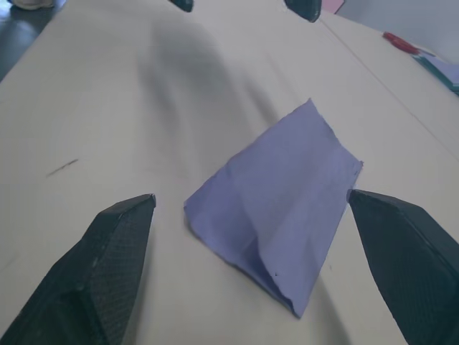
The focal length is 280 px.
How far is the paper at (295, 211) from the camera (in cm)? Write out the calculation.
Physical span ≈ 7.1 cm
Opposite edges: (239, 152), (329, 247)
Span in pixels = √((329 − 239)² + (247 − 152)²) = 131 px
Distance from the camera = focal length × physical span ÷ span in pixels = 280 × 7.1 ÷ 131 = 15.2 cm
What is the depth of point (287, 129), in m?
0.204
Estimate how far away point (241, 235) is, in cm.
12.8
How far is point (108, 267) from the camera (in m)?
0.065
